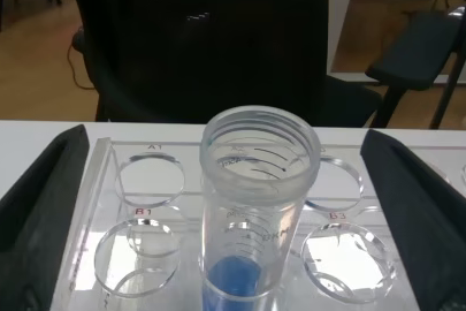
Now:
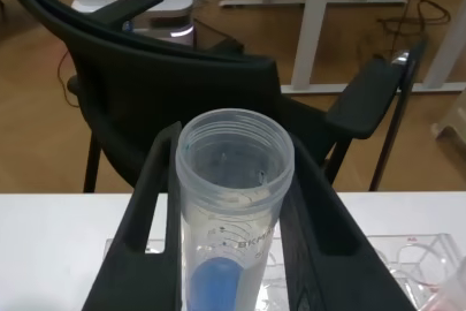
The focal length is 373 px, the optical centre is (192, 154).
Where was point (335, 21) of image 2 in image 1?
[358, 12]
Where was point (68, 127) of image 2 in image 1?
[76, 108]
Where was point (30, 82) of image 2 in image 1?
[39, 63]
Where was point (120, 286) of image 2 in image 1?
on the gripper
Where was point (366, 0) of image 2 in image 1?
out of view
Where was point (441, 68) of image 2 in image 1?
out of view
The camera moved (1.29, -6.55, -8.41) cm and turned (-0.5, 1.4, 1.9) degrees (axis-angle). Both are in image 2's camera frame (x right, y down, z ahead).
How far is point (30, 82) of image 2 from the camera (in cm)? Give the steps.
In image 1: (39, 63)
Lens distortion: small
With the camera's turn undone = (39, 63) rotated by (0.5, -1.4, -1.9) degrees = (25, 64)
Shift in y = 64 - 82 = -18 px
Pixels from centre = 64 - 154 = -90 px
Depth = (focal length * move down - pixels from centre * move ahead) / shift = (373 * (-6.55) - (-90) * (-8.41)) / (-18) = (-2443.15 - 756.9) / (-18) = -3200.05 / (-18) = 177.8 cm
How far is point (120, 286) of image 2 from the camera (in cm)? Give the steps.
In image 1: it moves with the camera, so can't triangulate
Depth by eye ≈ 8.2 cm
